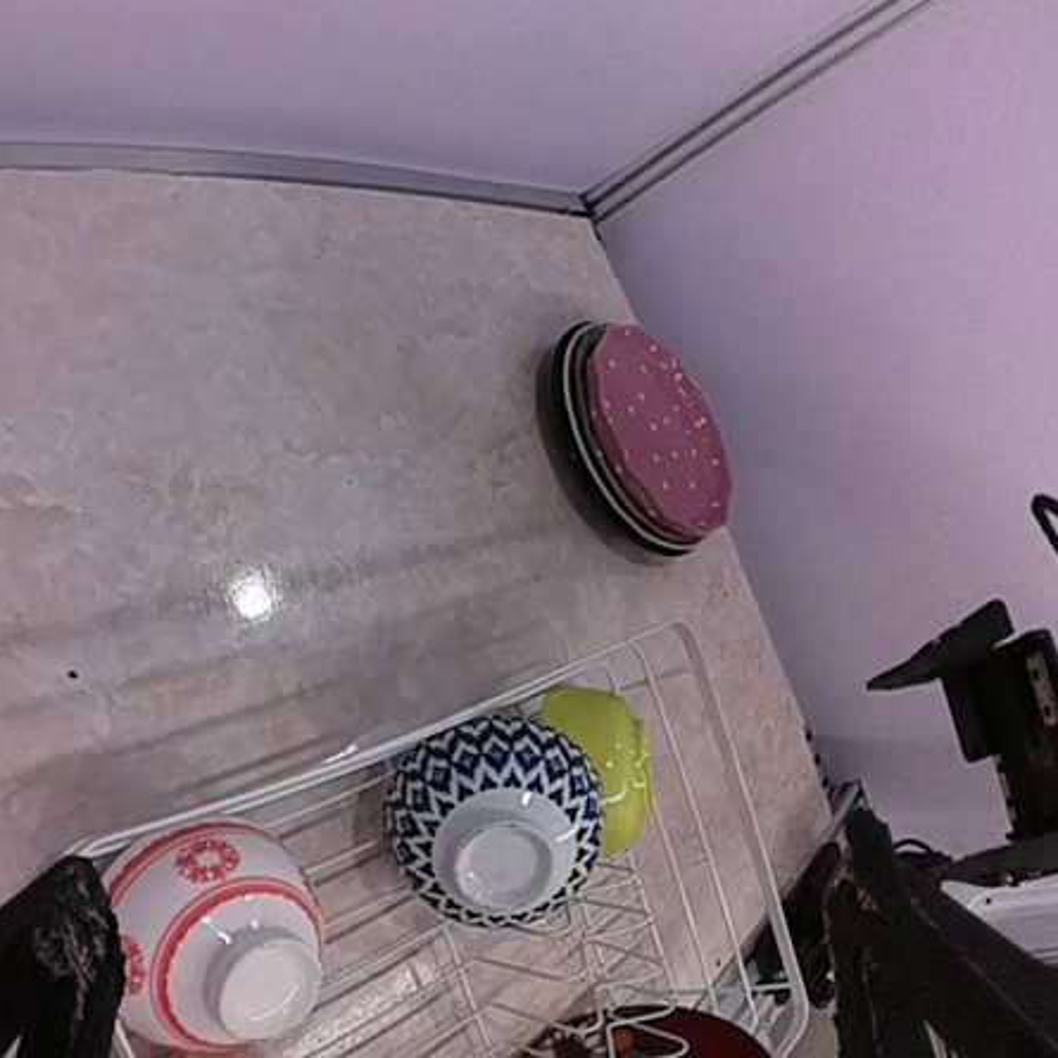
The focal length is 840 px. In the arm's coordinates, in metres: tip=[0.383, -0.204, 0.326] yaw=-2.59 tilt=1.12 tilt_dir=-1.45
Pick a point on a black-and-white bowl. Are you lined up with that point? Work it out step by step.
Black-and-white bowl: at (493, 802)
Going straight down, the gripper lands at: (1, 880)
Offset right in the picture: about 0.195 m
Offset up in the picture: about 0.052 m
Picture right, in the arm's axes = (cos(yaw), sin(yaw)) = (cos(-2.59), sin(-2.59)) = (-0.852, -0.524)
Picture up, in the arm's axes = (-sin(yaw), cos(yaw)) = (0.524, -0.852)
Move = offset right * picture right + offset up * picture up = 0.195 * (-0.852, -0.524) + 0.052 * (0.524, -0.852) = (-0.139, -0.146) m
Goal = tip + move = (0.383, -0.204) + (-0.139, -0.146) = (0.244, -0.350) m
Distance to move = sqrt((-0.139)^2 + (-0.146)^2) = 0.202 m
Lined up (within 0.02 m)? 0.202 >= 0.02, so no
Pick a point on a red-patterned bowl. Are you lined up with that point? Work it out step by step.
Red-patterned bowl: at (219, 916)
Going straight down, the gripper lands at: (1, 880)
Offset right in the picture: about 0.071 m
Offset up in the picture: about -0.004 m
Picture right, in the arm's axes = (cos(yaw), sin(yaw)) = (cos(-2.59), sin(-2.59)) = (-0.852, -0.524)
Picture up, in the arm's axes = (-sin(yaw), cos(yaw)) = (0.524, -0.852)
Move = offset right * picture right + offset up * picture up = 0.071 * (-0.852, -0.524) + (-0.004) * (0.524, -0.852) = (-0.063, -0.034) m
Goal = tip + move = (0.383, -0.204) + (-0.063, -0.034) = (0.320, -0.238) m
Distance to move = sqrt((-0.063)^2 + (-0.034)^2) = 0.072 m
Lined up (within 0.02 m)? 0.072 >= 0.02, so no
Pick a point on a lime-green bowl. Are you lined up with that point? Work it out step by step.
Lime-green bowl: at (593, 719)
Going straight down, the gripper lands at: (1, 880)
Offset right in the picture: about 0.278 m
Offset up in the picture: about 0.104 m
Picture right, in the arm's axes = (cos(yaw), sin(yaw)) = (cos(-2.59), sin(-2.59)) = (-0.852, -0.524)
Picture up, in the arm's axes = (-sin(yaw), cos(yaw)) = (0.524, -0.852)
Move = offset right * picture right + offset up * picture up = 0.278 * (-0.852, -0.524) + 0.104 * (0.524, -0.852) = (-0.182, -0.234) m
Goal = tip + move = (0.383, -0.204) + (-0.182, -0.234) = (0.201, -0.438) m
Distance to move = sqrt((-0.182)^2 + (-0.234)^2) = 0.296 m
Lined up (within 0.02 m)? 0.296 >= 0.02, so no
